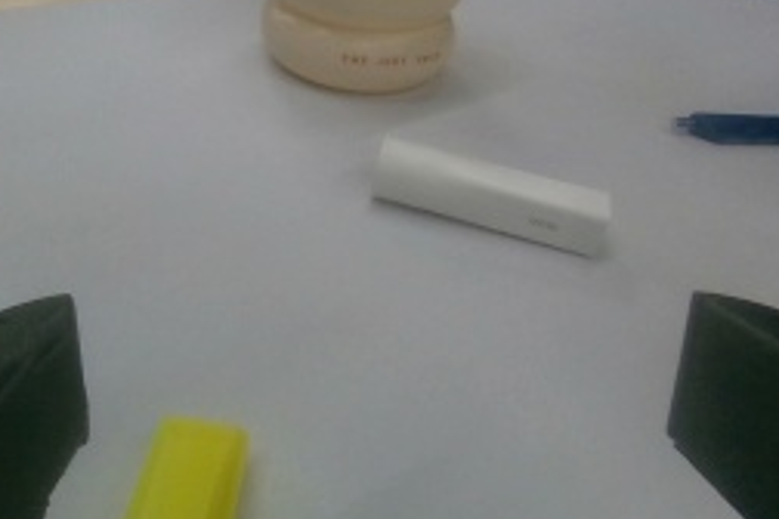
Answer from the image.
[request] With the photo rotated by two full turns, is the cream ribbed cup to the right or left of the white rectangular bar?
a: left
b: right
[reply] a: left
[request] Quick one: tapping the white rectangular bar to move it farther from the cream ribbed cup. right or left side, as seen in the image?
a: right
b: left
[reply] b: left
